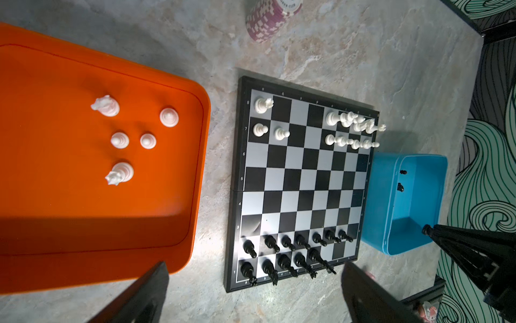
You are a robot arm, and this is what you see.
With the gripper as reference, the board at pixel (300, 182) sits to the right.
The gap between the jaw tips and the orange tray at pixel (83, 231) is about 20.9 cm.
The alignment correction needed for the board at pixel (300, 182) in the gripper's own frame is 7.6 cm right and 6.4 cm down.
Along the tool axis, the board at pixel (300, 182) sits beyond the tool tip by 18.5 cm.
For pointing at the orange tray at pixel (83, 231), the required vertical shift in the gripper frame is down.
